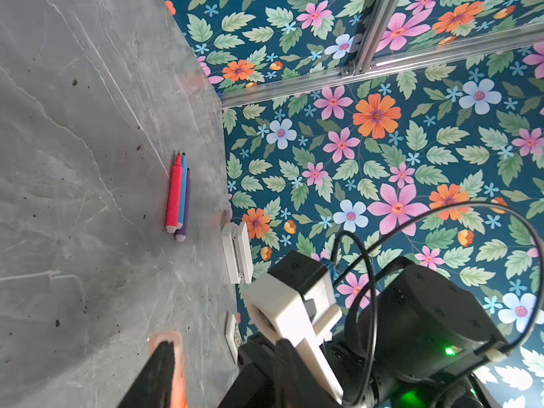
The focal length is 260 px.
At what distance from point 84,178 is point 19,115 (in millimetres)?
63

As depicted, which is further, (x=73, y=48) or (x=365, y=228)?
(x=365, y=228)

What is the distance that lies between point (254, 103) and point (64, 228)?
71.8cm

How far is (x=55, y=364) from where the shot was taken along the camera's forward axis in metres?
0.156

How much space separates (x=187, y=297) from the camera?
0.389 meters

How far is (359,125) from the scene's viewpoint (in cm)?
79.3

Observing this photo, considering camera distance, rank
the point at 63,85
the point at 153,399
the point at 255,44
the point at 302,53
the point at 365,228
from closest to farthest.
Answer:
the point at 153,399 → the point at 63,85 → the point at 255,44 → the point at 302,53 → the point at 365,228

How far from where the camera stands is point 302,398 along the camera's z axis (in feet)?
0.232

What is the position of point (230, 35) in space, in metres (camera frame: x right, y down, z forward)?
(-0.096, -0.349, 0.568)

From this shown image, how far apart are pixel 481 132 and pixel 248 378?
33.36 inches

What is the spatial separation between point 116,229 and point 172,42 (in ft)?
1.130

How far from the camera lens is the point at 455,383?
8.57 inches

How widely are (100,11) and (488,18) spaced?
0.828 m

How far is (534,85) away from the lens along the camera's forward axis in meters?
0.773

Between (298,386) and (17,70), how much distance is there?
0.768 feet

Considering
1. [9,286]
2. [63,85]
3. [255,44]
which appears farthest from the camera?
[255,44]

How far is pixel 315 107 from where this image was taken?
2.644 ft

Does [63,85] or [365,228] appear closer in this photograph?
[63,85]

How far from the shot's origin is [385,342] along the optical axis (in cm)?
20.7

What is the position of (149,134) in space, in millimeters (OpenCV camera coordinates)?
(-161, -85, 317)

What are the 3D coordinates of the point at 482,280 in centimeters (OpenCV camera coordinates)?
(50.8, 17.9, 74.1)

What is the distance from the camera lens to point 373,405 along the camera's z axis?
0.687 ft

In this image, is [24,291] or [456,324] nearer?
[24,291]
